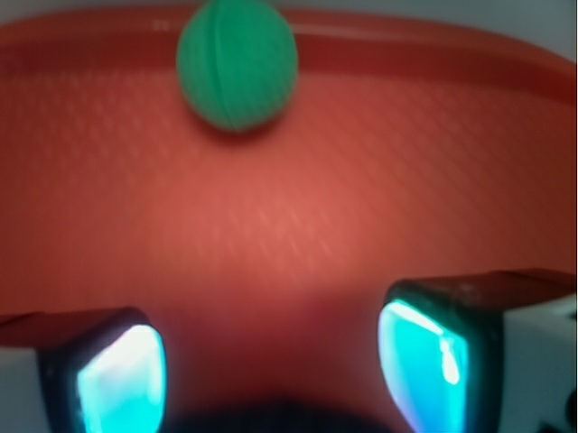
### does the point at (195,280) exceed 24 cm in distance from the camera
No

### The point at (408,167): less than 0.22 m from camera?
Yes

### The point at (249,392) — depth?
10.2 cm

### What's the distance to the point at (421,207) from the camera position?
11.4 cm

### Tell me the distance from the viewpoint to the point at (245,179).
11.0 cm

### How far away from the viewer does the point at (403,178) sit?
11.4 cm

